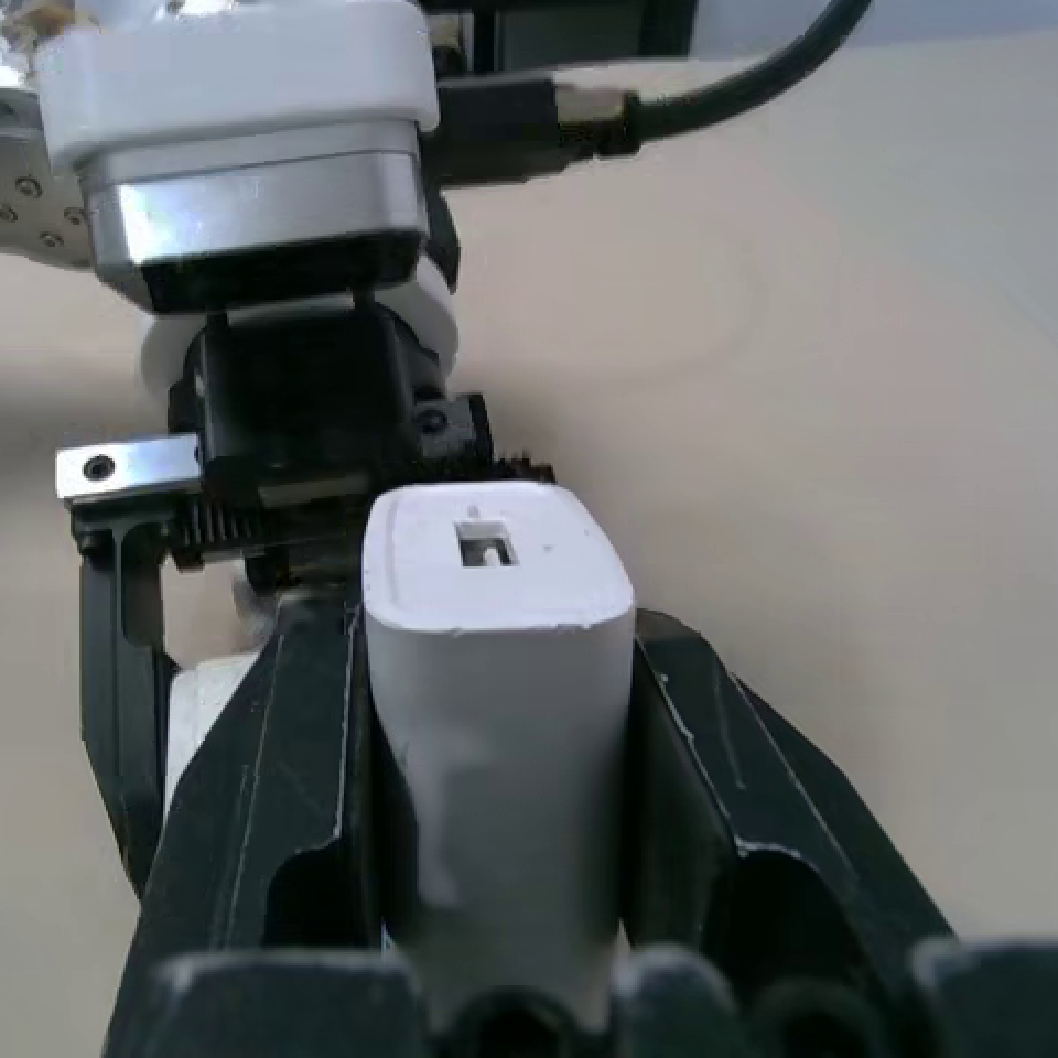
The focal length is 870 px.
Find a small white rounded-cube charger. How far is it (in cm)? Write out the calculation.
Location: (497, 664)
Opposite edges: (393, 752), (620, 752)
Apparent span = 620 − 393 = 227 px
Physical span ≈ 1.8 cm
Depth = focal length × physical span ÷ apparent span = 870 × 1.8 ÷ 227 = 6.9 cm
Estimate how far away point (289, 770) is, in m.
0.063
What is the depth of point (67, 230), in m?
0.213
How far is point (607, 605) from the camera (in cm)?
6.9
